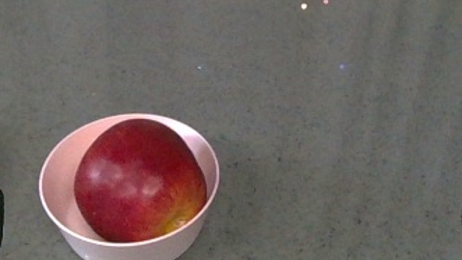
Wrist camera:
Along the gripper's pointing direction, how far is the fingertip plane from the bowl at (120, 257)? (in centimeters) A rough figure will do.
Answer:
17 centimeters
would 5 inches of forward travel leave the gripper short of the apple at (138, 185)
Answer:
yep
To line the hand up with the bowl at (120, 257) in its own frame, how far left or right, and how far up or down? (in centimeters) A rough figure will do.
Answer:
left by 5 centimeters, down by 21 centimeters
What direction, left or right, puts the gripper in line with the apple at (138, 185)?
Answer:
left
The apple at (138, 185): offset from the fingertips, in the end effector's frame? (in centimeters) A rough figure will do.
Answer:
left by 4 centimeters, down by 16 centimeters, forward by 19 centimeters
